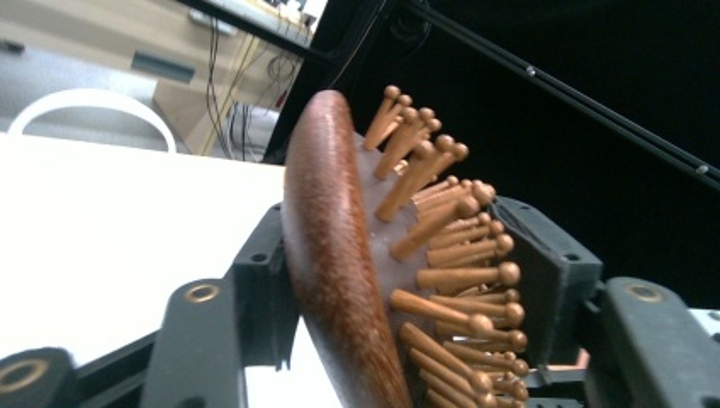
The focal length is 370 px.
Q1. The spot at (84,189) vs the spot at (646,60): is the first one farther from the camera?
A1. no

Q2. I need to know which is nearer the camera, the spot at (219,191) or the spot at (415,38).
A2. the spot at (219,191)

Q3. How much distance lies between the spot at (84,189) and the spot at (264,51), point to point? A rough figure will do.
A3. 4 feet

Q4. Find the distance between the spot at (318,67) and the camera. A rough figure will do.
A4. 5 feet

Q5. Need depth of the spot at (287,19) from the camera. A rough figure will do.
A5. 5 feet

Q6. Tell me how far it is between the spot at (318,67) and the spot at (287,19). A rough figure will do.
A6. 1 foot

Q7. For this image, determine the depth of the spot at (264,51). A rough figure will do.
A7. 5 feet

